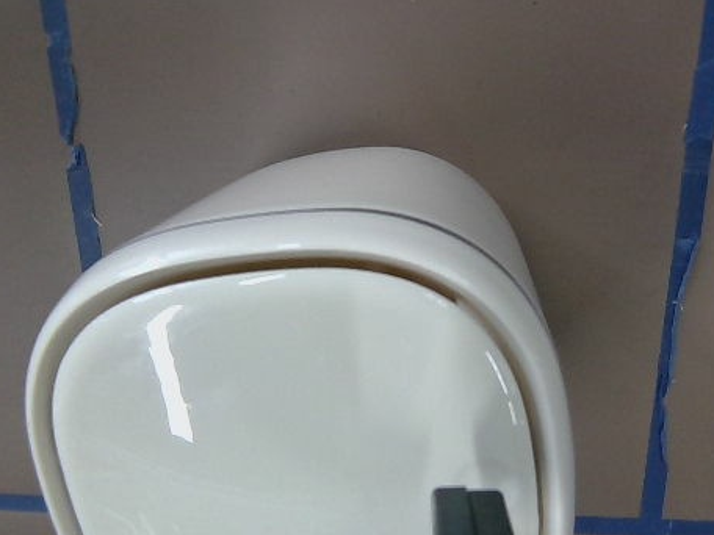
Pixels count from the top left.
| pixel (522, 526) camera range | 16.7 cm. |
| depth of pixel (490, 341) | 15.3 cm. |
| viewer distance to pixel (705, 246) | 27.3 cm. |
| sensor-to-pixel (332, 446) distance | 16.5 cm. |
